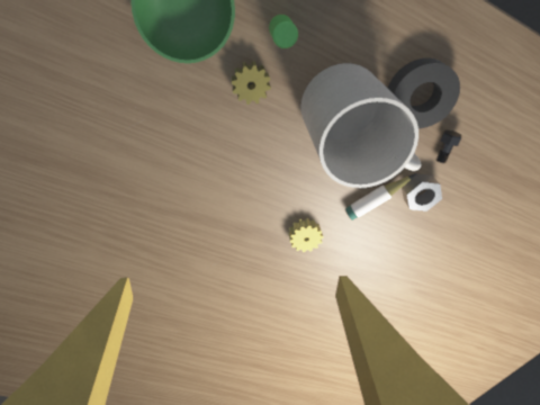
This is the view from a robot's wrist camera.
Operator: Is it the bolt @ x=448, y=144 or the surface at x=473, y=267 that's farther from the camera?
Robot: surface at x=473, y=267
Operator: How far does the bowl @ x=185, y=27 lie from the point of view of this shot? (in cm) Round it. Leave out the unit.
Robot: 36
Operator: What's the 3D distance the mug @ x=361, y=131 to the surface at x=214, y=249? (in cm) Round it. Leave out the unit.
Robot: 24
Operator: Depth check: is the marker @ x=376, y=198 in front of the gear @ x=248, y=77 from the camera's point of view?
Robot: no
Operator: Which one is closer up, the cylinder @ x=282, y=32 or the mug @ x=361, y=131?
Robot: cylinder
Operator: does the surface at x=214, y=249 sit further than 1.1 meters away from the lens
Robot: no
